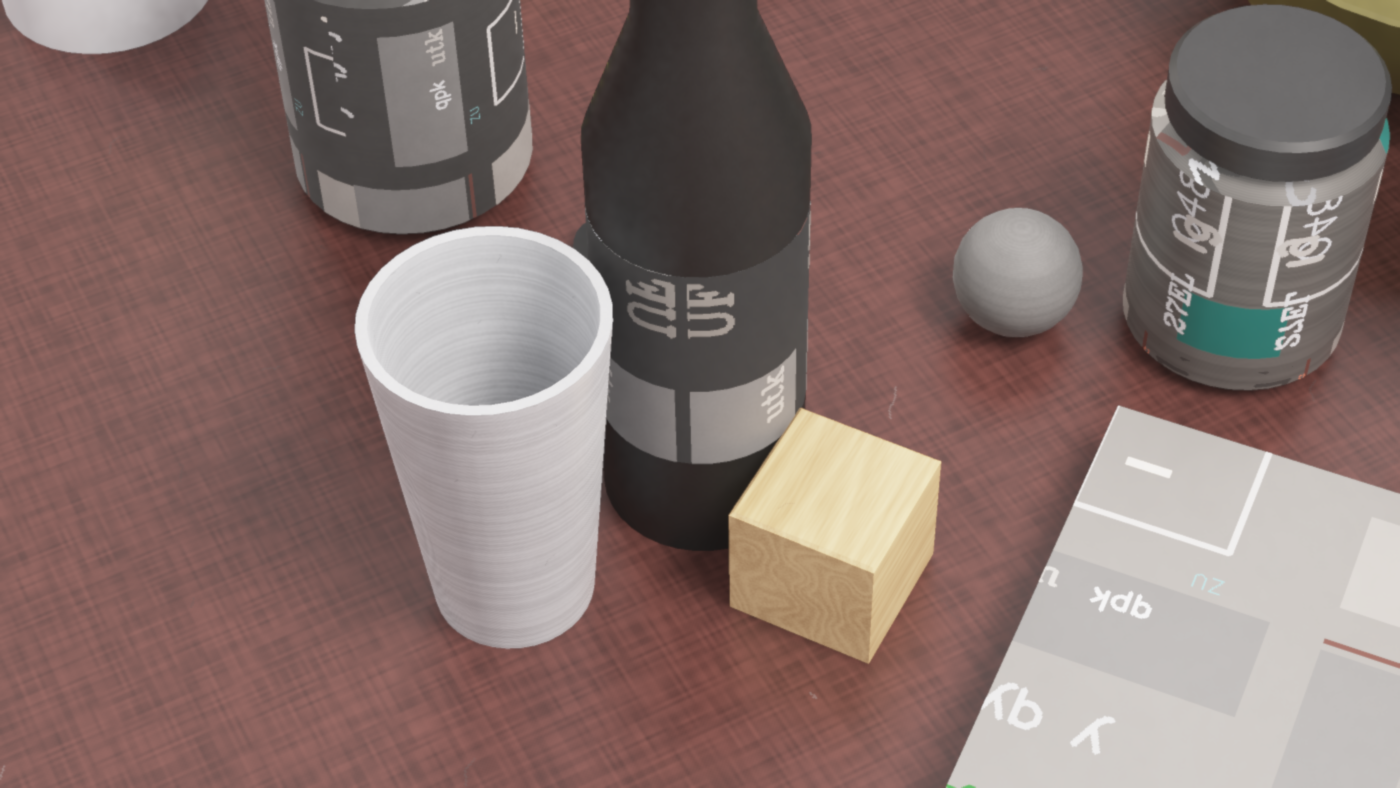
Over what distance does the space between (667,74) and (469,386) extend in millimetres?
127

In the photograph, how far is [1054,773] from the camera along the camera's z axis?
670 millimetres

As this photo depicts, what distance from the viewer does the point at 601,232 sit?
0.67 meters

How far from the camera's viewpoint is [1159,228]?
29.65 inches

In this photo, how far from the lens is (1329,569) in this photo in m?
0.71

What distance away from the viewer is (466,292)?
68.9 cm

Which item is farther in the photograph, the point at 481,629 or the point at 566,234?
the point at 566,234

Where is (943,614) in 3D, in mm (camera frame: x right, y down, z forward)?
(69, 63, 732)

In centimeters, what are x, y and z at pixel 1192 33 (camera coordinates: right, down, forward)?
(14.2, -10.4, 73.8)

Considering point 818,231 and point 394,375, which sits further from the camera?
point 818,231

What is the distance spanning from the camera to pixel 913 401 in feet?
2.58

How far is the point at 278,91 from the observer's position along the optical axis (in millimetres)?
883

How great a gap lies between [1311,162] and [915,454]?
0.447 ft

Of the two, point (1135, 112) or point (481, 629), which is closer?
point (481, 629)

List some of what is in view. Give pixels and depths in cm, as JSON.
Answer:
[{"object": "ball", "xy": [1017, 272], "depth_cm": 77.3}, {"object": "block", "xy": [833, 534], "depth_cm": 69.6}]

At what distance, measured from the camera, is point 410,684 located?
71.9 centimetres

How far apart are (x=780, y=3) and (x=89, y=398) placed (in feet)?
0.93

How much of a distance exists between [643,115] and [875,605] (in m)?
0.16
